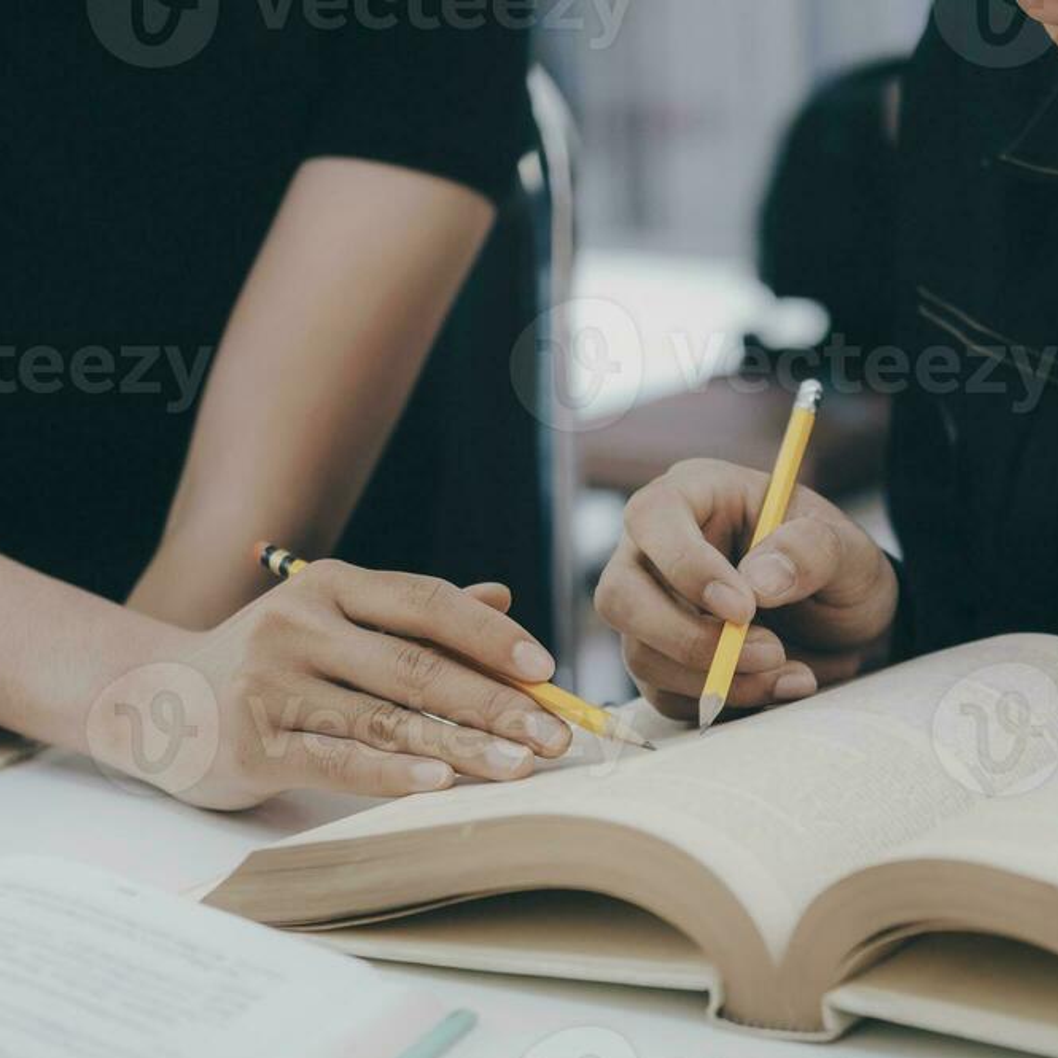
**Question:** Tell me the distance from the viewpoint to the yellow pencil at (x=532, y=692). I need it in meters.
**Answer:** 0.808 m

